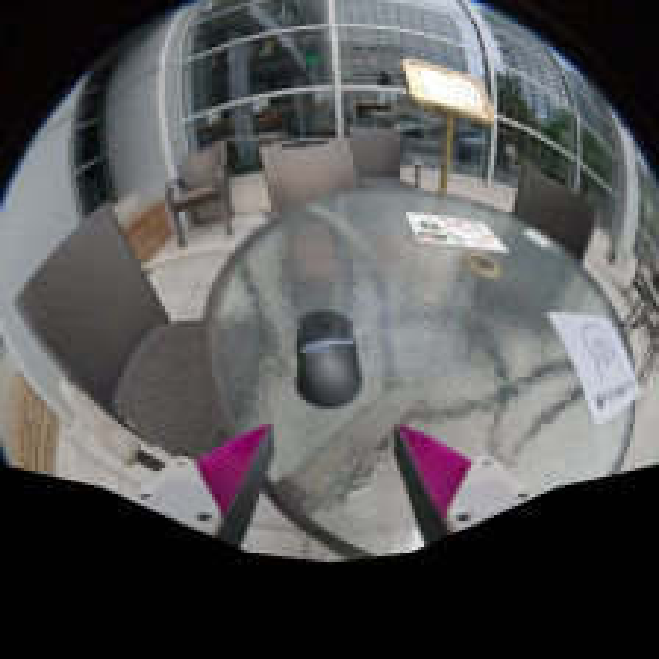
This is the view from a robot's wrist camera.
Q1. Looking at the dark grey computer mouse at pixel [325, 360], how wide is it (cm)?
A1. 5.5 centimetres

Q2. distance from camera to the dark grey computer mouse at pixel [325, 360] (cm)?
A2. 23.1 centimetres

